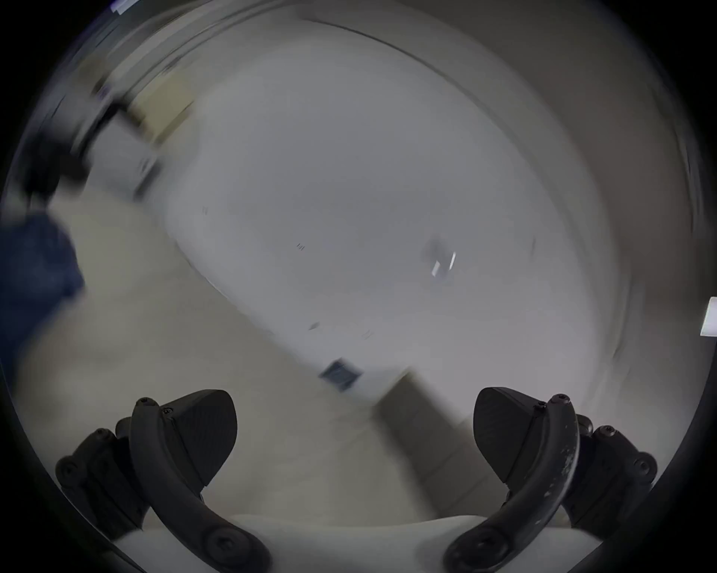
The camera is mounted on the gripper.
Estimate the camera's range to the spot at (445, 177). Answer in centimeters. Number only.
127.4
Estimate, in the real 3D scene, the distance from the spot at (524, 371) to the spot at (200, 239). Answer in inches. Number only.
110.0
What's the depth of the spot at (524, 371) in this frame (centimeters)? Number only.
152.8
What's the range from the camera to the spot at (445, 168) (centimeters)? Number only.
127.2
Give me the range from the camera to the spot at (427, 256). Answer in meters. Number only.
1.268
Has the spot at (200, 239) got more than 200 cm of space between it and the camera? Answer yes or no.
No
